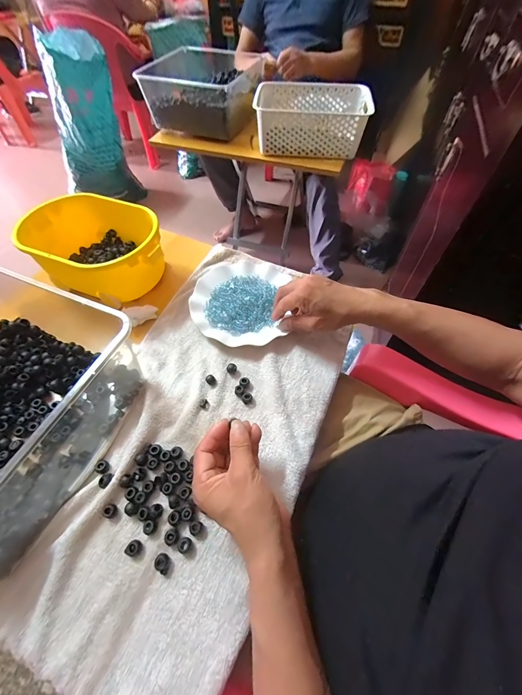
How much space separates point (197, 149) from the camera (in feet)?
2.910

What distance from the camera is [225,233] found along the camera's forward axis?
54.95 inches

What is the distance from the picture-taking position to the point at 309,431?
0.392 metres

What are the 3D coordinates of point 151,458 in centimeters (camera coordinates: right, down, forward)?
(-13.9, 14.1, 36.9)

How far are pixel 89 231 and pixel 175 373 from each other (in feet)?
1.197

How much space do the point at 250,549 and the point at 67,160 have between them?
178.3 centimetres

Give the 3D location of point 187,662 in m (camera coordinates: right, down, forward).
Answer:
(-0.069, 0.299, 0.274)

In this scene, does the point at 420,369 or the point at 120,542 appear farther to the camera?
the point at 420,369

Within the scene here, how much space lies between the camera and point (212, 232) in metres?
1.442

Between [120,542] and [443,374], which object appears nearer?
[120,542]

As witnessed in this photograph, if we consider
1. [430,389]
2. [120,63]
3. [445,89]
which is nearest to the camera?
[430,389]

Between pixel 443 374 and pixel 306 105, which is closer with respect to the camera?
pixel 443 374

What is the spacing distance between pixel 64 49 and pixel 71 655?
198.2 centimetres

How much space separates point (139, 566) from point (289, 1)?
1709 mm

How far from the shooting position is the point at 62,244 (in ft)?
1.762

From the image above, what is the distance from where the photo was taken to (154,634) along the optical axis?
11.22 inches

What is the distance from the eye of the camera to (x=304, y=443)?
1.259 feet

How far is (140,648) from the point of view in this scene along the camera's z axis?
28.0 centimetres

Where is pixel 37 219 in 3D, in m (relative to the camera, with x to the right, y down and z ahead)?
(-0.387, -0.221, 0.502)

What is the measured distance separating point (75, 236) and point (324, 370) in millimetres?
540

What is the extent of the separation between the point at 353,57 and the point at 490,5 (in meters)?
0.532

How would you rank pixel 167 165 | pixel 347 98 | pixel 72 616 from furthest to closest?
pixel 167 165, pixel 347 98, pixel 72 616

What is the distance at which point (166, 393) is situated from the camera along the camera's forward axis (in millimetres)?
426
